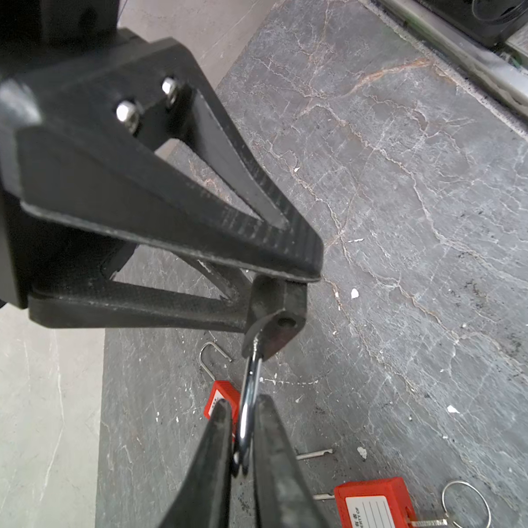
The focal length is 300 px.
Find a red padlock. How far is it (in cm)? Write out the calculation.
Pixel: (373, 503)
Endpoints: (338, 509), (411, 501)
Size in the image = sqrt((411 - 338)**2 + (509 - 501)**2) = 73 px
Physical size ~ 4.8 cm
Distance = focal length * physical size / size in the image = 300 * 4.8 / 73 = 19.7 cm
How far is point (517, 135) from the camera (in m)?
0.202
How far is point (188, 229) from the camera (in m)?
0.069
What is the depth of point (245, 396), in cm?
8.8
